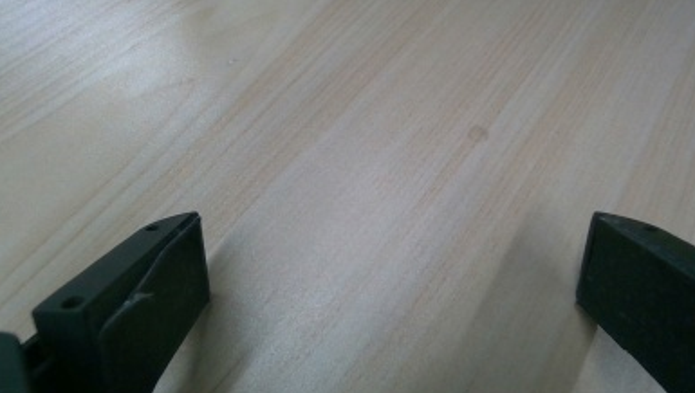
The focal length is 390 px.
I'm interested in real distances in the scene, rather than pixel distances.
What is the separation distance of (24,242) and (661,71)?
0.21 m

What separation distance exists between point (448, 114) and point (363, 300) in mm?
66

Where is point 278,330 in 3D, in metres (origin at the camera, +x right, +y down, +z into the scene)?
(-0.017, 0.033, 0.097)

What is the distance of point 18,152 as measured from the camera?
121 millimetres

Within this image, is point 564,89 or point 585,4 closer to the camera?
point 564,89

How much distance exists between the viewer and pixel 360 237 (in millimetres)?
108

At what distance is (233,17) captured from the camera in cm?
14.9

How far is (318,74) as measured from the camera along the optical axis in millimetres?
135

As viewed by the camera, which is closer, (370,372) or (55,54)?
(370,372)

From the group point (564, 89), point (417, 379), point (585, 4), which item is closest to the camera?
point (417, 379)

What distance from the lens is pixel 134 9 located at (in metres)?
0.15

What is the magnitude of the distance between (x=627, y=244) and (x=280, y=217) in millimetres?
81

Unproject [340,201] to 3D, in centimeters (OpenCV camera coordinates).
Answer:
(-0.2, 0.1, 11.3)

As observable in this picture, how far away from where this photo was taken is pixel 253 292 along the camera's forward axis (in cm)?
10.1

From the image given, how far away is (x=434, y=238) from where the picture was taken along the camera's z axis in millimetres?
108

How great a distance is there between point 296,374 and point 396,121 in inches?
3.12

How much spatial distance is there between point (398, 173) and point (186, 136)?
67mm

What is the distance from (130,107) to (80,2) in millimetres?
61

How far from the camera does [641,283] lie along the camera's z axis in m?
0.07

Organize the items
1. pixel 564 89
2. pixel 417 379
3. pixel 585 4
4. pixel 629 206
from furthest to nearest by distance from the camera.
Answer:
1. pixel 585 4
2. pixel 564 89
3. pixel 629 206
4. pixel 417 379

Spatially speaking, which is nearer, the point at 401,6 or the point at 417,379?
the point at 417,379

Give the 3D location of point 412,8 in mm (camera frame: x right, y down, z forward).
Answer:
(25, -73, 151)

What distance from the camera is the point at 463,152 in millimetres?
121
